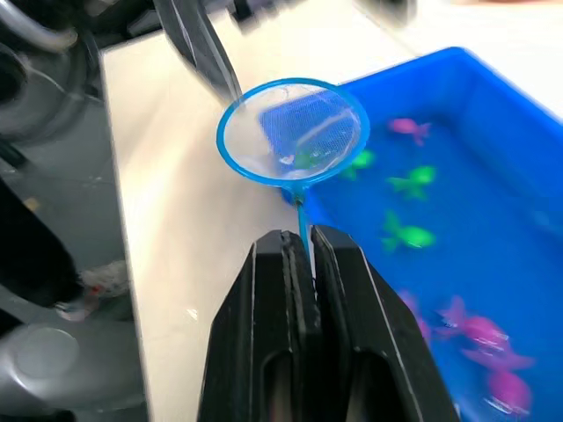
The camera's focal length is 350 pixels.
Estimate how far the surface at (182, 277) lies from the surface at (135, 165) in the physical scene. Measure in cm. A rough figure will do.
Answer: 16 cm.
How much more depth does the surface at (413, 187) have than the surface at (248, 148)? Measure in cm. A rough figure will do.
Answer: 13 cm.
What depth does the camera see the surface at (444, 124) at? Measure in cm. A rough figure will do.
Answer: 33 cm.
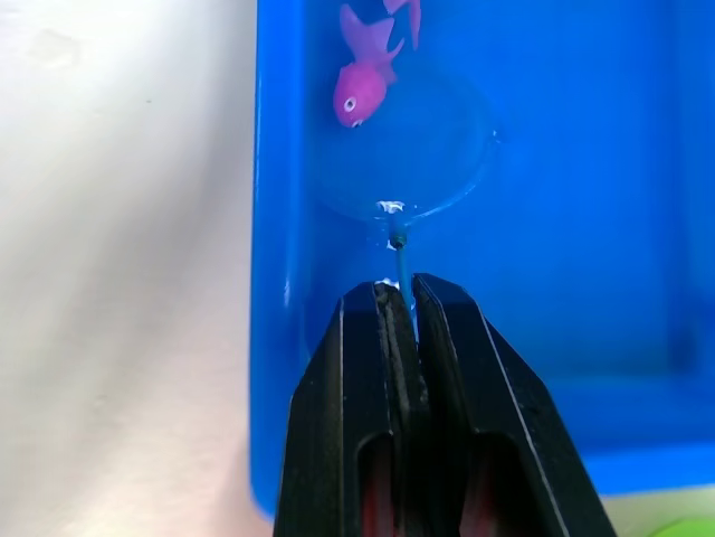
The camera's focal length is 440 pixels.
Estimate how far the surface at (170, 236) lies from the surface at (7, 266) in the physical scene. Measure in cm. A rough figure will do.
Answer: 5 cm.
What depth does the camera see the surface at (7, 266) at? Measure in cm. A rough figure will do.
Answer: 14 cm.
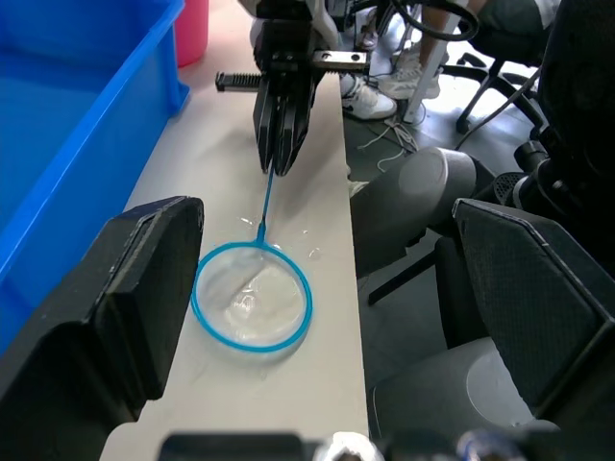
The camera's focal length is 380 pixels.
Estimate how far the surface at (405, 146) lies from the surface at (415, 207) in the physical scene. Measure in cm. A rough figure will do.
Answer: 102 cm.
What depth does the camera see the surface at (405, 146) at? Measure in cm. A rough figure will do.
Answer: 139 cm.
